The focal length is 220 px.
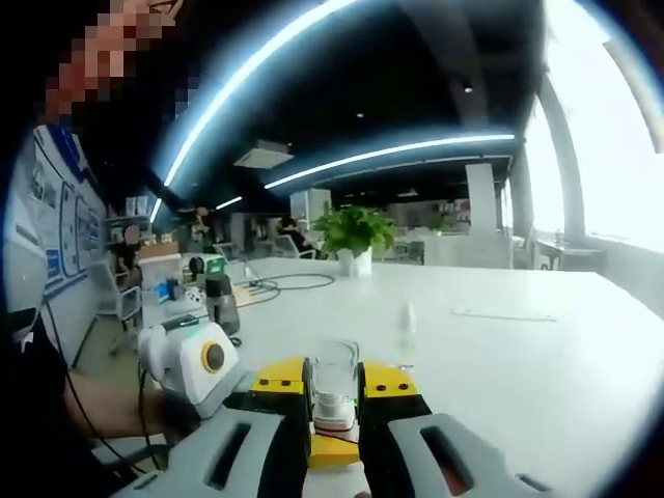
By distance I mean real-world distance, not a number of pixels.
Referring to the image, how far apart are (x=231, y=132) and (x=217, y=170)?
1.443 metres

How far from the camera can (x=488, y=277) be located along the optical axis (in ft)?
2.594

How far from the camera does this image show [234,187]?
4865mm

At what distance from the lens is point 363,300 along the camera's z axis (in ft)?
2.214

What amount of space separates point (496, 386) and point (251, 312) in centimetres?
60.9

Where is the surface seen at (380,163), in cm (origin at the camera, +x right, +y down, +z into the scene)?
(83.7, -206.3, 453.3)

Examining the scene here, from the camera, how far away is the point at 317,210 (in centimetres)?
559.1

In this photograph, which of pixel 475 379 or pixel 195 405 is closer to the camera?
pixel 195 405

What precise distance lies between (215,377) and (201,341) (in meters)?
0.034

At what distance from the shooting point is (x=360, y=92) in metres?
2.249

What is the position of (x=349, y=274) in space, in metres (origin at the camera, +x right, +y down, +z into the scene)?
(0.031, 0.083, 1.012)

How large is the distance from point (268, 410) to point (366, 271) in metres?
0.958

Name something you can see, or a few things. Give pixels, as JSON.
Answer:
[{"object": "clear cover", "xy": [334, 374]}]

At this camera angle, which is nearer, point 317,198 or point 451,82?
point 451,82

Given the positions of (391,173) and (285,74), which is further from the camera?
(391,173)

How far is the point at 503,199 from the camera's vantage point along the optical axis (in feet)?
13.810

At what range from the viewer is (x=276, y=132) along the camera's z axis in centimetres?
303.7

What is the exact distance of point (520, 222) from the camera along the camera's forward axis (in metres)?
3.442
